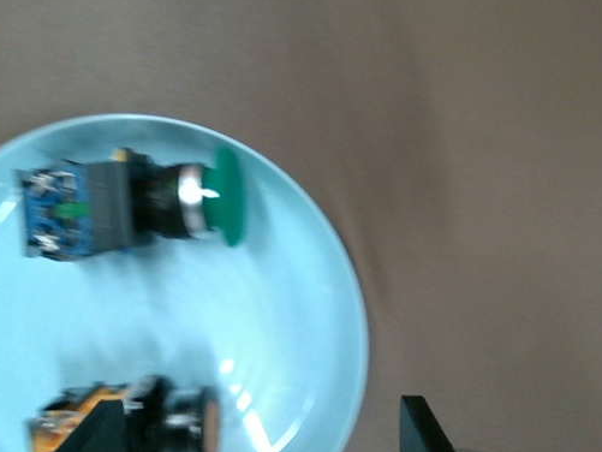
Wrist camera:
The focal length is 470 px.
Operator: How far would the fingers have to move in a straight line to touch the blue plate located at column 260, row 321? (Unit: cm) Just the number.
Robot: 4.3
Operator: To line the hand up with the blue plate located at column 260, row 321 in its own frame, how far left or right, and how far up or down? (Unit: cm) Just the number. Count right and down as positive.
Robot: -0.4, -2.0
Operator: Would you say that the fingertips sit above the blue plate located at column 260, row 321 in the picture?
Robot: no
